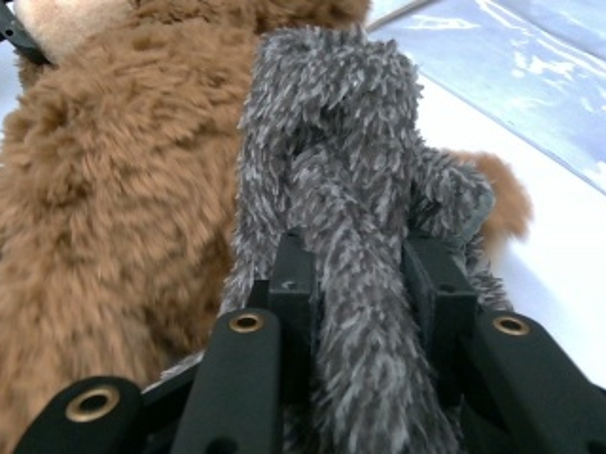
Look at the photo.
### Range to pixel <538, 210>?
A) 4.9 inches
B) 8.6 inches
B

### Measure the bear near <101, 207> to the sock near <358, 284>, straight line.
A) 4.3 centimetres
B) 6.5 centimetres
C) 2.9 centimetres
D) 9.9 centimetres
D

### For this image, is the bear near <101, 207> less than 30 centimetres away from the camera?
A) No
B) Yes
B

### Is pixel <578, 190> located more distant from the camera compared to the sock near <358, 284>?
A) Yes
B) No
A

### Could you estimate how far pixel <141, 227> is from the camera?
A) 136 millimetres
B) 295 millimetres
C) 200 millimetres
A

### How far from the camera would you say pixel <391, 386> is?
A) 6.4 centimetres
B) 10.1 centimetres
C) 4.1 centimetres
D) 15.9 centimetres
A

